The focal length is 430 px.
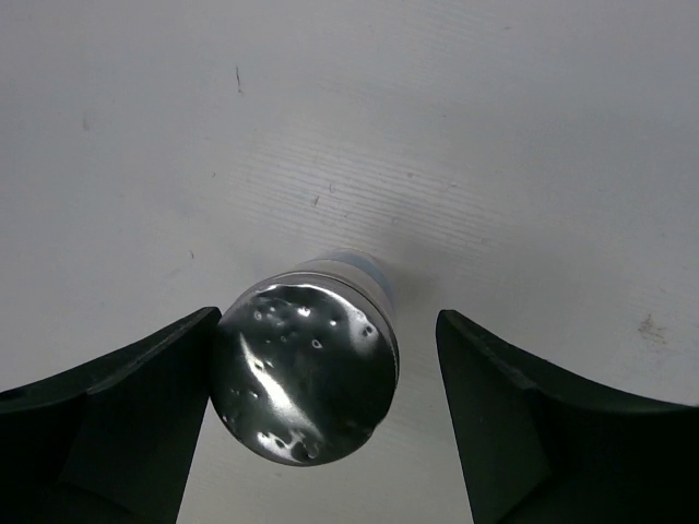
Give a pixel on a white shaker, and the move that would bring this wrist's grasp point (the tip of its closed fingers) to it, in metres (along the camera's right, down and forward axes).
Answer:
(303, 371), offset (-0.007, 0.013, -0.027)

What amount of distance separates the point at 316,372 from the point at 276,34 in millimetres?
229

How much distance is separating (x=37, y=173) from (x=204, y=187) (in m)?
0.120

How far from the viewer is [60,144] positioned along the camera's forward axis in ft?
0.932

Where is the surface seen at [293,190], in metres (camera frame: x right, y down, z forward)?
(-0.033, -0.050, 0.271)

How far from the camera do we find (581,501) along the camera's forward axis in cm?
6.4

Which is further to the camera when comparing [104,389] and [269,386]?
[269,386]

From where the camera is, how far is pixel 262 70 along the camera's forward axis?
26.7cm

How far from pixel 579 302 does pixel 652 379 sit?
65mm

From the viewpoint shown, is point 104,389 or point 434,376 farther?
point 434,376

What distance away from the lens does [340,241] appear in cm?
27.0

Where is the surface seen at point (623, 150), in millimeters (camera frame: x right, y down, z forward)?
(164, -70, 250)

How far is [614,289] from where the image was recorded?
0.256m

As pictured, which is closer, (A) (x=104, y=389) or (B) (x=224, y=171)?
(A) (x=104, y=389)

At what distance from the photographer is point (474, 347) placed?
0.350ft

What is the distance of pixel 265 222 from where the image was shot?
0.898ft

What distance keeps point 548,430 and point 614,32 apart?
0.270 m

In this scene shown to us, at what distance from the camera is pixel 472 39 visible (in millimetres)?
253
